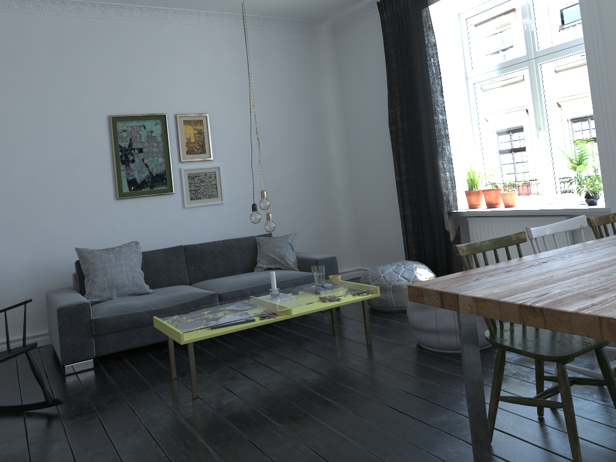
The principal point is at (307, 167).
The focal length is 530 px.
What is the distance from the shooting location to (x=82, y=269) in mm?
4371

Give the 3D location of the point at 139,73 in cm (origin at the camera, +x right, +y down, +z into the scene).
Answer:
(-168, -94, 530)

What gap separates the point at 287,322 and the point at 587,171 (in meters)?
2.81

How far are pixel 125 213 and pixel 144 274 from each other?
2.30 ft

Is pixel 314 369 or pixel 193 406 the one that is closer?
pixel 193 406

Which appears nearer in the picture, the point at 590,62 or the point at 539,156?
the point at 590,62

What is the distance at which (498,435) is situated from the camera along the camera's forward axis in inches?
88.4

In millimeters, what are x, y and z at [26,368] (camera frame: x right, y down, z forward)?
(-2130, 1516, 4003)

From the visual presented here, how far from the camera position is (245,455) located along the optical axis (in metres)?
2.30

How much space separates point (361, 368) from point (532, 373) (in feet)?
3.16

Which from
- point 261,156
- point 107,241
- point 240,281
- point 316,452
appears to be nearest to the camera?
point 316,452

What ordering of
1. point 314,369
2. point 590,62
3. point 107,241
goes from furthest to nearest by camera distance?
1. point 107,241
2. point 590,62
3. point 314,369

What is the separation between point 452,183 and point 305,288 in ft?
22.3

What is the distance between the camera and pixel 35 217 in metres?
4.71

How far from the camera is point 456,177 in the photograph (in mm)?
5232

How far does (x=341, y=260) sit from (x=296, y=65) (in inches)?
93.3

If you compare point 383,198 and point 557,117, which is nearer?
point 557,117

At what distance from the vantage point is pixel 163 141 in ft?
17.5

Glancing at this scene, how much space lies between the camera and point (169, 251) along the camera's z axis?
492cm

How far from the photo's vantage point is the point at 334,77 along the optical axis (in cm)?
649

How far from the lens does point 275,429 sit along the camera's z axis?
2510 millimetres

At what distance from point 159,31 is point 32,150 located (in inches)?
67.0

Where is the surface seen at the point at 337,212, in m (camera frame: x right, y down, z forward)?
(0.36, 0.54, 6.34)
